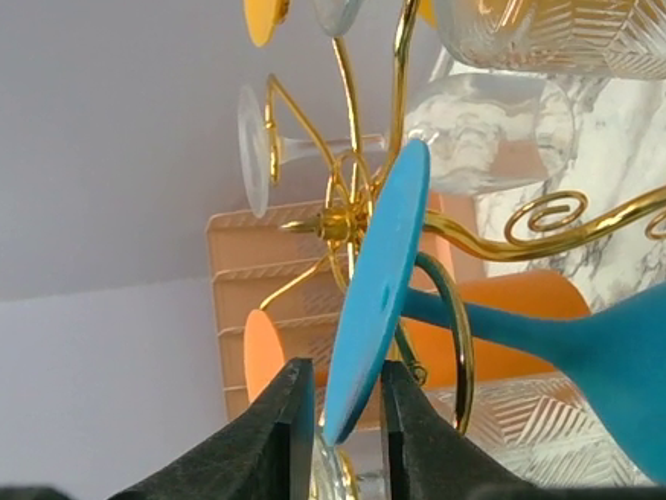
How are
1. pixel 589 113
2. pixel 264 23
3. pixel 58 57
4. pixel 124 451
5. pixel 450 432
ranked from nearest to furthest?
pixel 450 432, pixel 264 23, pixel 589 113, pixel 58 57, pixel 124 451

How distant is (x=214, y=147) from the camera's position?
2.910 ft

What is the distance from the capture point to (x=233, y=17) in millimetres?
736

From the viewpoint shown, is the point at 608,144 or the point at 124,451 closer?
the point at 608,144

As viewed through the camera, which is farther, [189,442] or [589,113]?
[189,442]

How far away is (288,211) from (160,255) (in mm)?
230

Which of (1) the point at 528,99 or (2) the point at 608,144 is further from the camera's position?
(2) the point at 608,144

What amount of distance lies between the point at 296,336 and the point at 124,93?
420 millimetres

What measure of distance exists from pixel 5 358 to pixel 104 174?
1.104ft

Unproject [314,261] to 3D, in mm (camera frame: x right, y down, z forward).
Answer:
(-26, 19, 1025)

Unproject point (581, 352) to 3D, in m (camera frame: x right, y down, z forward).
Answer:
(0.060, 0.025, 0.156)

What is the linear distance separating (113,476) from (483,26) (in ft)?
2.89

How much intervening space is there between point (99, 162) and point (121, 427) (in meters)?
0.38

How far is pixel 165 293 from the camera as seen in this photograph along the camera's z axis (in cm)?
109.9

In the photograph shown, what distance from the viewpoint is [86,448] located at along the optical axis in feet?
3.04

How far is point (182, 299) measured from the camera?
3.605 feet

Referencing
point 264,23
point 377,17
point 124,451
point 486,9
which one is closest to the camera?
point 486,9

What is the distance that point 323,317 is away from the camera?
101.4 cm

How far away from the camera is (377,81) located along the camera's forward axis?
2.854 feet

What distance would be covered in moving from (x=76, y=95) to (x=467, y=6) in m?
0.66

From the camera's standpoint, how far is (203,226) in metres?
1.01

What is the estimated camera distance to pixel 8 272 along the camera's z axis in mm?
982

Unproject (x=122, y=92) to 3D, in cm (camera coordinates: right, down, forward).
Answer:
(-23.7, -17.7, 77.6)
